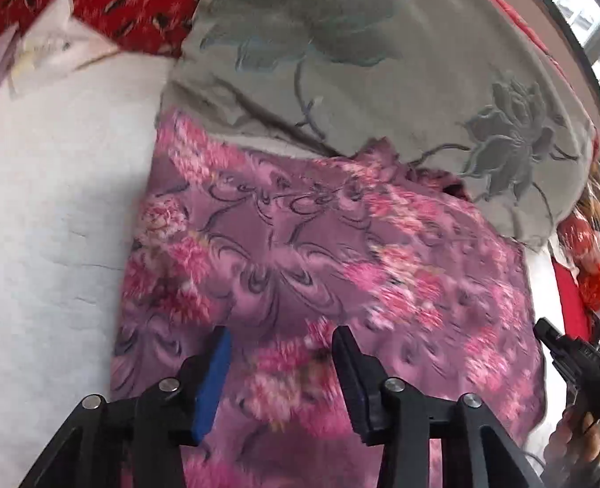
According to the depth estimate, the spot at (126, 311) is 10 centimetres from the camera.
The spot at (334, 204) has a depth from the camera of 17 centimetres.
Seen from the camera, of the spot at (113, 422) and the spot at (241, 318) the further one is the spot at (241, 318).
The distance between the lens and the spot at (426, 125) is 21 centimetres.
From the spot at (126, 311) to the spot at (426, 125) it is 26 centimetres.
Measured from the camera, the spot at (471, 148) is 23 centimetres away.
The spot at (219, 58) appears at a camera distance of 16 centimetres.
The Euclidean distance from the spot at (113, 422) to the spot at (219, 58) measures 22 centimetres.
